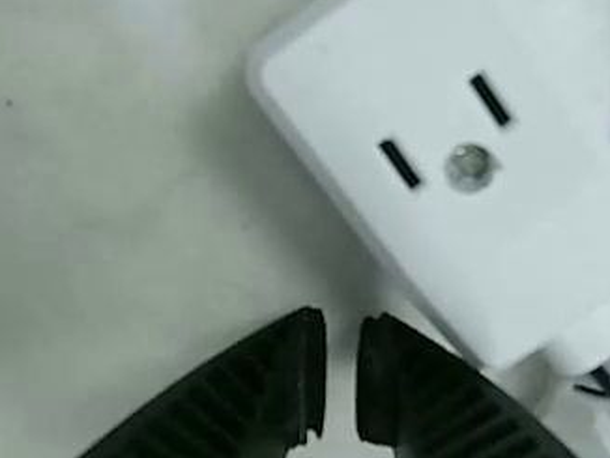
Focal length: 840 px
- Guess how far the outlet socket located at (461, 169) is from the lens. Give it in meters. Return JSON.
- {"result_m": 0.11}
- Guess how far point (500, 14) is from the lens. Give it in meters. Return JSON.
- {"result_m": 0.10}
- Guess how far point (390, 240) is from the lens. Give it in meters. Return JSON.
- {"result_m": 0.11}
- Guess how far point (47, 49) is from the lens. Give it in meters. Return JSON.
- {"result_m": 0.13}
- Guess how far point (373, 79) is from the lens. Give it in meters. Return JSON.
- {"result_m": 0.11}
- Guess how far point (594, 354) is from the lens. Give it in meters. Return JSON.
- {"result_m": 0.12}
